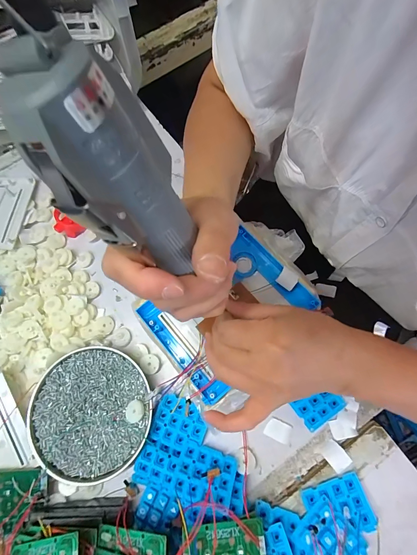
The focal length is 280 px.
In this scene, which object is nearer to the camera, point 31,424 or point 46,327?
point 31,424

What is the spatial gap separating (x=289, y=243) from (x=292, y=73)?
172mm

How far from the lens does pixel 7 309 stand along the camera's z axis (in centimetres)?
35.8

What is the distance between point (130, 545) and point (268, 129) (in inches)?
16.78

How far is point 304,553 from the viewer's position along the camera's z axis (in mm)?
269

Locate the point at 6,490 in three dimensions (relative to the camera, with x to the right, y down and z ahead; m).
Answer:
(-0.212, 0.223, 0.296)

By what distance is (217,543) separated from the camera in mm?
246

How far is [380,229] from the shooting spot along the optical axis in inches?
11.12

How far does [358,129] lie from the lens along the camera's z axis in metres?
0.24

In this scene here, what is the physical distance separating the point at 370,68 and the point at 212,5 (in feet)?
1.50

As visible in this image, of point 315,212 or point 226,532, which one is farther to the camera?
point 315,212

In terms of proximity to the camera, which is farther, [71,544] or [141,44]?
[141,44]

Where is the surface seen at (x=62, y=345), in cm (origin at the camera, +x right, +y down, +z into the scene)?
(-17.7, 8.3, 34.2)

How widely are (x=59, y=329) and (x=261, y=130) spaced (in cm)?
33.4

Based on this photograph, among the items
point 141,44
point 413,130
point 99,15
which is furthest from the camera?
point 141,44

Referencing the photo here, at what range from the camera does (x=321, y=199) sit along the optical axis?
12.85 inches

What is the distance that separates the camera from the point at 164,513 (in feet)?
0.97

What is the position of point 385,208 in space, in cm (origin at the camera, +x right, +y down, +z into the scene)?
(16.5, -6.4, 26.5)

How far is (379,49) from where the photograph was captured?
0.669ft

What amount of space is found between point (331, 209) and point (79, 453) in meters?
0.39

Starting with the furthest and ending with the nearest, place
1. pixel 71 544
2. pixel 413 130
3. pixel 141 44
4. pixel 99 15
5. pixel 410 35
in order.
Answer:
pixel 141 44 > pixel 99 15 > pixel 71 544 > pixel 413 130 > pixel 410 35

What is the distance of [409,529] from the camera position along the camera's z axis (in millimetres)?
284

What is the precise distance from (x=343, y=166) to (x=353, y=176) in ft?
0.04
